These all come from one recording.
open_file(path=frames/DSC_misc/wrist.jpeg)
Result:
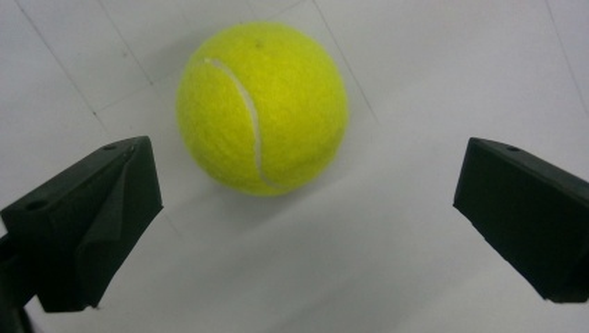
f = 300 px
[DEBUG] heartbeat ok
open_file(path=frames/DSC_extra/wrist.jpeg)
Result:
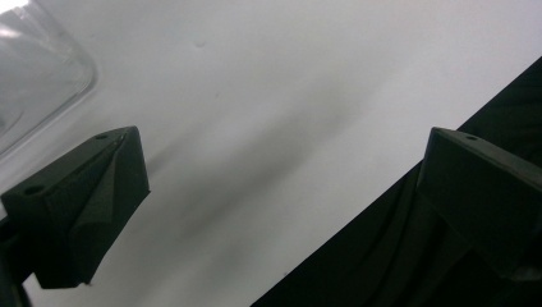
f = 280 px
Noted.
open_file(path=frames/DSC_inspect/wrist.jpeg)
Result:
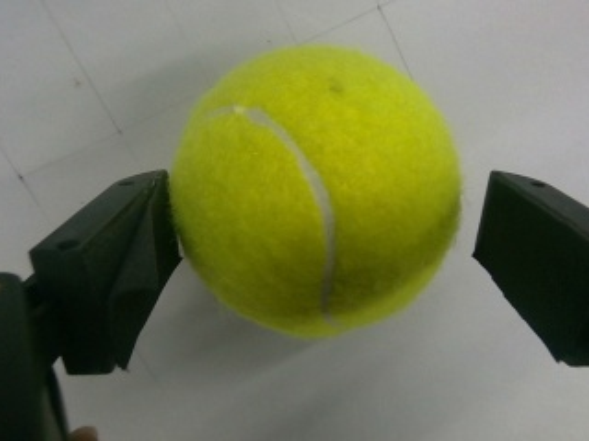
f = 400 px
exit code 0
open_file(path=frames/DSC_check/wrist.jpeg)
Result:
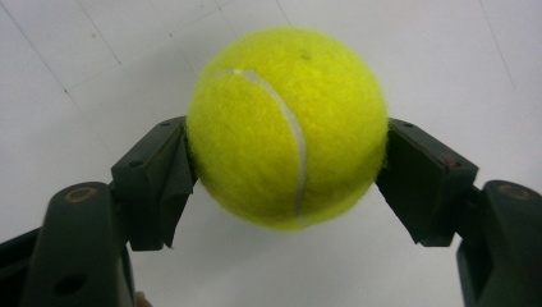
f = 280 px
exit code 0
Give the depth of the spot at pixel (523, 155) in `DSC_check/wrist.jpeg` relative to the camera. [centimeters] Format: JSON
{"result_cm": 20.0}
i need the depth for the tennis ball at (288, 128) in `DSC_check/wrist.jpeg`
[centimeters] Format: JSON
{"result_cm": 7.6}
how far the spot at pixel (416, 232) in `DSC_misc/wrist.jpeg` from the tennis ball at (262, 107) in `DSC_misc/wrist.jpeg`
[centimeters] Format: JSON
{"result_cm": 13.2}
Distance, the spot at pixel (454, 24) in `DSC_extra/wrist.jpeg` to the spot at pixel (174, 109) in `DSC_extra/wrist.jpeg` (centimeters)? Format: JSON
{"result_cm": 14.1}
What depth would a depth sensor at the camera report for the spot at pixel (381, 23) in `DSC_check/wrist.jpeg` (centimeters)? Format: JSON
{"result_cm": 16.8}
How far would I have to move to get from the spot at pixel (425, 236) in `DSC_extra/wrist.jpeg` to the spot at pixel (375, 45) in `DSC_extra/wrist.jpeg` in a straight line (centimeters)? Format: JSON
{"result_cm": 16.2}
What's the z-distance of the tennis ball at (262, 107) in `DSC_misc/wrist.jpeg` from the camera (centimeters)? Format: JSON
{"result_cm": 9.1}
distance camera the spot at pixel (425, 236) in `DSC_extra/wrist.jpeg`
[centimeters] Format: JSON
{"result_cm": 21.6}
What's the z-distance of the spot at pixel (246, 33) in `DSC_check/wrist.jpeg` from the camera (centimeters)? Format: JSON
{"result_cm": 15.3}
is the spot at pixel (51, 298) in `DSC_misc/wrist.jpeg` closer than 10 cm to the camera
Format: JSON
{"result": true}
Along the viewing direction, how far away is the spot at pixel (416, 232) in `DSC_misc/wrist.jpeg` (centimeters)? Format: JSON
{"result_cm": 17.7}
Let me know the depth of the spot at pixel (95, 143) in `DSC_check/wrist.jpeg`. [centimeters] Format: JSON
{"result_cm": 14.4}
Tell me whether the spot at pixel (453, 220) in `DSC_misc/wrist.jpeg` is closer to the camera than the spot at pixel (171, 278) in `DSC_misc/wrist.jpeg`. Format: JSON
{"result": false}
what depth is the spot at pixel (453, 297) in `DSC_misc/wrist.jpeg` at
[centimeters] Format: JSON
{"result_cm": 18.7}
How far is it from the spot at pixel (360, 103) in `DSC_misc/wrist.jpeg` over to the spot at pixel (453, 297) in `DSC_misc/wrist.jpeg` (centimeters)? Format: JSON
{"result_cm": 13.5}
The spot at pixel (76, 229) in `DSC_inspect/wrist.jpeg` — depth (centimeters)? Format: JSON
{"result_cm": 6.9}
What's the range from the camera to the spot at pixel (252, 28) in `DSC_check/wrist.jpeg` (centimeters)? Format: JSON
{"result_cm": 15.4}
